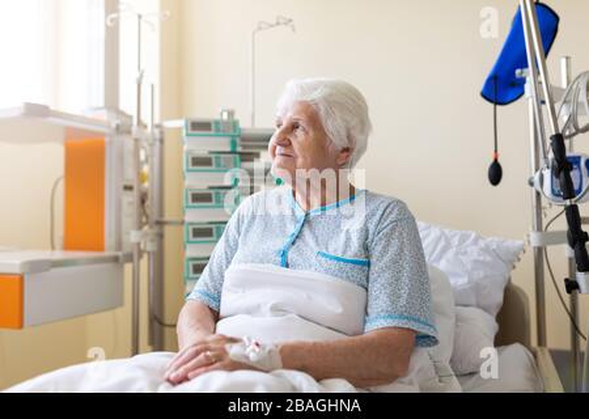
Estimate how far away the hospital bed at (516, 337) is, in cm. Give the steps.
Edges: (511, 282), (511, 392)
Physical span ≈ 28.7 cm
Apparent span = 392 - 282 = 110 px
Focal length ≈ 560 px
Depth = focal length · physical span / apparent span = 560 · 28.7 / 110 = 146.1 cm
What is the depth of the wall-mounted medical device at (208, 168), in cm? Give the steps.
Edges: (183, 164), (240, 166)
Physical span ≈ 22.1 cm
Apparent span = √((240 - 183)² + (166 - 164)²) = 57 px
Depth = focal length · physical span / apparent span = 560 · 22.1 / 57 = 217.1 cm
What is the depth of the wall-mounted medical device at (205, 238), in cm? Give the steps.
Edges: (184, 225), (226, 225)
Physical span ≈ 16.1 cm
Apparent span = 226 - 184 = 42 px
Depth = focal length · physical span / apparent span = 560 · 16.1 / 42 = 214.7 cm
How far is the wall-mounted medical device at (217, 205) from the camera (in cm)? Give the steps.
Edges: (183, 197), (243, 197)
Physical span ≈ 23.2 cm
Apparent span = 243 - 183 = 60 px
Depth = focal length · physical span / apparent span = 560 · 23.2 / 60 = 216.5 cm
